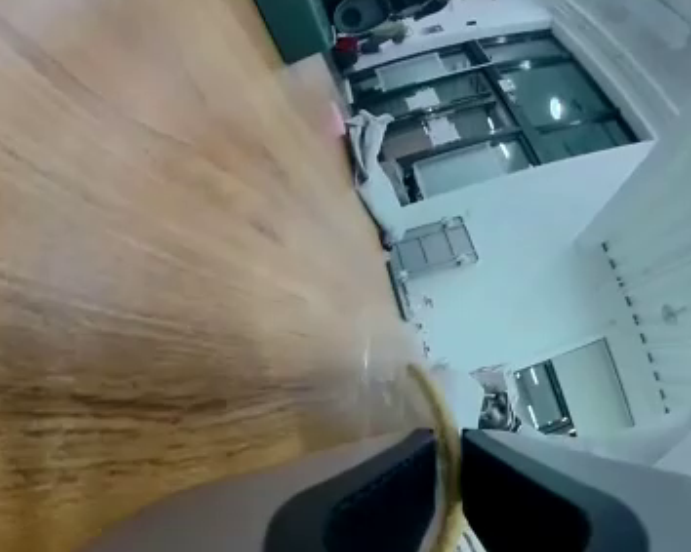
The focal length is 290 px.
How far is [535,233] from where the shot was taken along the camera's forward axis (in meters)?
2.89

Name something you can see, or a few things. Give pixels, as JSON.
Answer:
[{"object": "footwear", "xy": [442, 490]}]

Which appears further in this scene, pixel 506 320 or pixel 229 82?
pixel 506 320

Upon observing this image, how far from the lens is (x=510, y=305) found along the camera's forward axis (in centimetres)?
281.9

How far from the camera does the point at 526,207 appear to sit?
118.22 inches

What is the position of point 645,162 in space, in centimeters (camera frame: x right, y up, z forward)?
(200.6, 85.8, 128.3)

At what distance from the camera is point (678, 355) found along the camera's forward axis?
4.881 ft

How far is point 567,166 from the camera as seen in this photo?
2.92 metres

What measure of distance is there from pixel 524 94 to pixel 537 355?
4.10 m

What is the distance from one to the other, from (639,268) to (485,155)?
8.695 ft

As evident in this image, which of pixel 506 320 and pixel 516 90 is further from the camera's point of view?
pixel 516 90

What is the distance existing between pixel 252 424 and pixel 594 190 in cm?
415.3

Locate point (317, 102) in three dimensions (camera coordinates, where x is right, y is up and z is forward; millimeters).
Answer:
(-72, 344, 563)

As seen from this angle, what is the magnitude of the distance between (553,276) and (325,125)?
316.7cm

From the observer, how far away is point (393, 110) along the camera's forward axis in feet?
14.49

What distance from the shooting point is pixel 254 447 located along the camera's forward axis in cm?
15.5

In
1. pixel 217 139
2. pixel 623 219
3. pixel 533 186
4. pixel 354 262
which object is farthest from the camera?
pixel 533 186

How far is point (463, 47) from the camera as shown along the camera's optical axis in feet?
13.97
